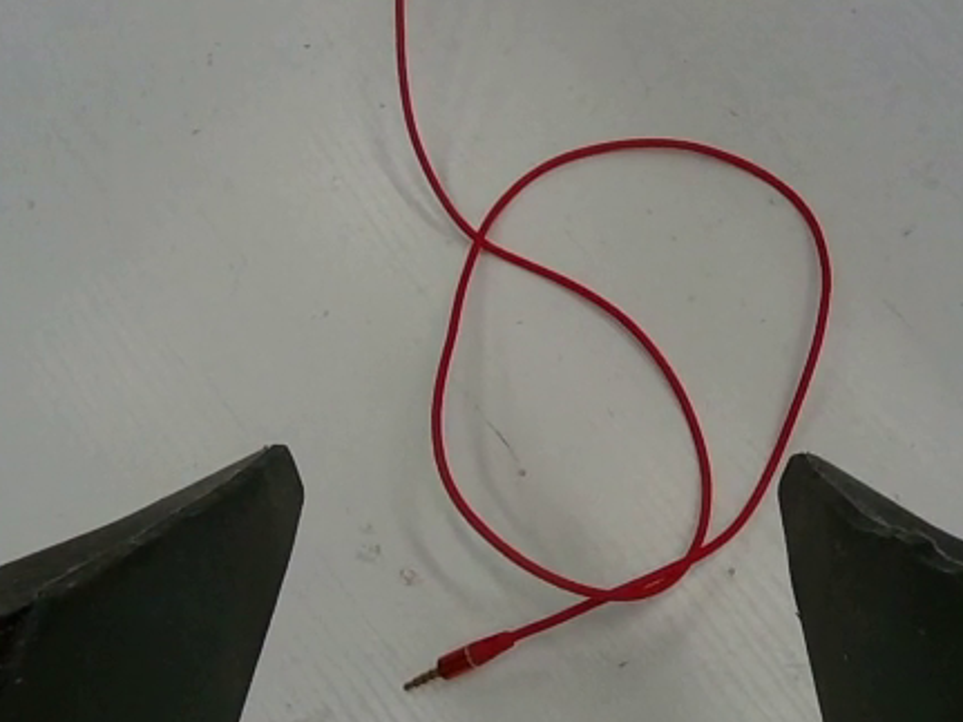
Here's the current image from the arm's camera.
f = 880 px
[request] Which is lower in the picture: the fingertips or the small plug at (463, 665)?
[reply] the small plug at (463, 665)
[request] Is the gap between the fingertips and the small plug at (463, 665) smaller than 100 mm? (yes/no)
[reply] no
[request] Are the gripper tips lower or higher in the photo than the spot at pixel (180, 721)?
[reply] higher
